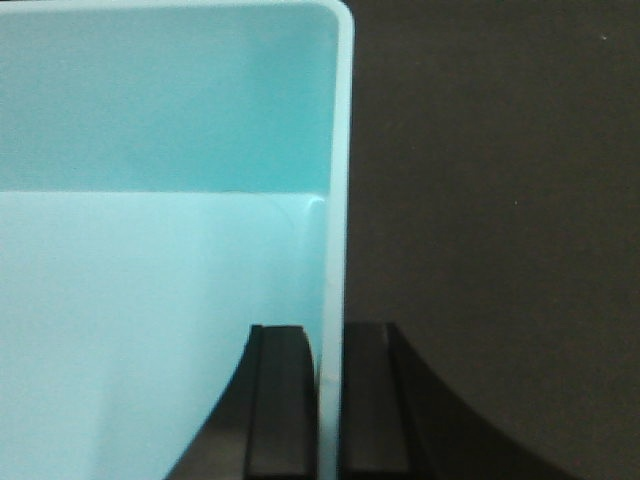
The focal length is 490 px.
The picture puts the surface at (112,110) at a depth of 20.6 centimeters.
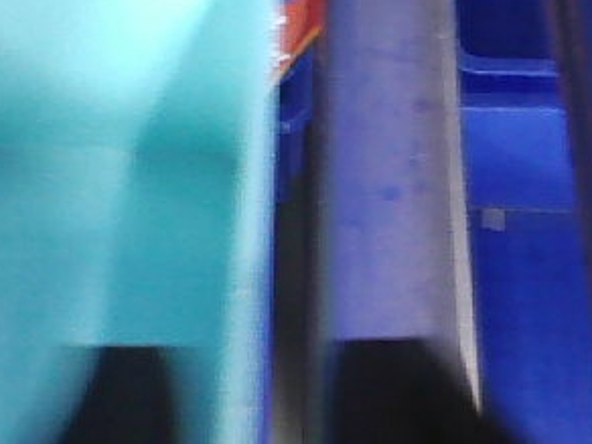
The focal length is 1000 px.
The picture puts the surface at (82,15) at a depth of 23.4 centimeters.
